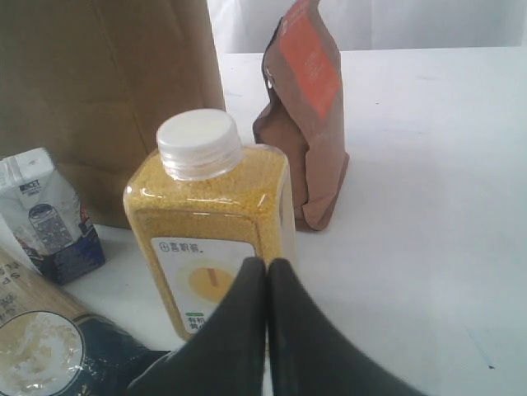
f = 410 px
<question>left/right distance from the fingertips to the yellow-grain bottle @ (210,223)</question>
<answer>Relative to the jaws, the side-to-side position of the yellow-grain bottle @ (210,223) is 2.4 cm to the left.</answer>
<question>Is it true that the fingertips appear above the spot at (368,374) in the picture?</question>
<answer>Yes.</answer>
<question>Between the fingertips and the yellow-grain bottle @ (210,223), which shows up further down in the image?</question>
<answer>The fingertips are further down in the image.</answer>
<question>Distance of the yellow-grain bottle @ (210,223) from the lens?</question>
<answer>The camera is separated from the yellow-grain bottle @ (210,223) by 20.1 cm.</answer>
